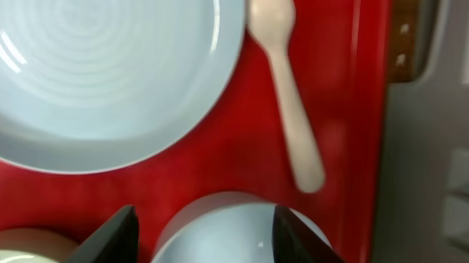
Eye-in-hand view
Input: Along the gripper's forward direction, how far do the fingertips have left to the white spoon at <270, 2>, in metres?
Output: 0.137 m
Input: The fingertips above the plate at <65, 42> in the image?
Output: No
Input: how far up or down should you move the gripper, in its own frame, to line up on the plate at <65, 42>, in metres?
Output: 0.025 m up
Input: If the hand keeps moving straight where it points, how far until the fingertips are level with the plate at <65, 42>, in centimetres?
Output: 11.3 cm
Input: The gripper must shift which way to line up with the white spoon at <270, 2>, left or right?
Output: Right
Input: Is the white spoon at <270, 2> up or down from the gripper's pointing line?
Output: Up
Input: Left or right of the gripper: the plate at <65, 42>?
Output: Left
